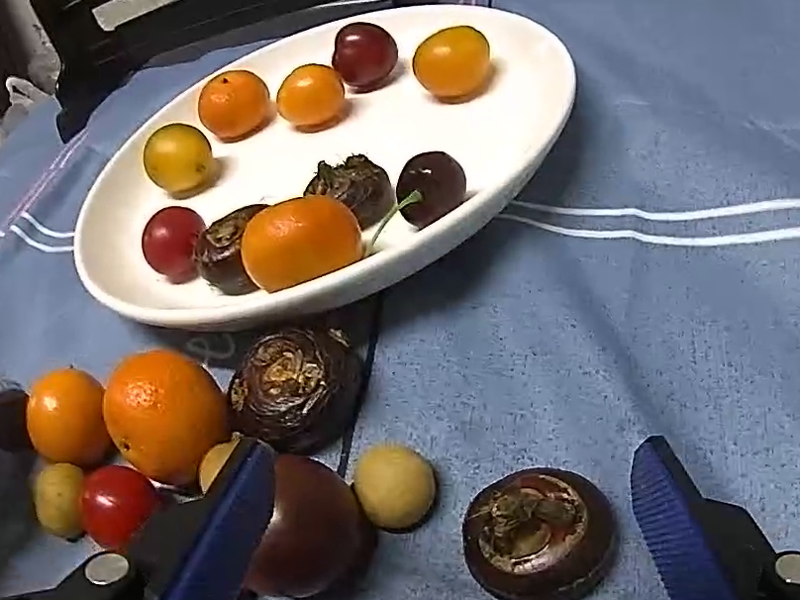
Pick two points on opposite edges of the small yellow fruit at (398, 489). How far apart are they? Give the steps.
Real size ≈ 2.5 cm
Edge pixels: (374, 446), (418, 525)
Apparent size = √((418 − 374)² + (525 − 446)²) = 90 px
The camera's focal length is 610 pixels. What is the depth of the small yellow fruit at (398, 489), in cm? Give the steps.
Depth = focal length × real size ÷ apparent size = 610 × 2.5 ÷ 90 = 16.9 cm
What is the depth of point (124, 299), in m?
0.222
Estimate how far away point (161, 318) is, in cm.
19.5
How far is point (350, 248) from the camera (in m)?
0.206
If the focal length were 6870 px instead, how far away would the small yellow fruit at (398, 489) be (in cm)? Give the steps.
Depth = focal length × real size ÷ apparent size = 6870 × 2.5 ÷ 90 = 190.8 cm
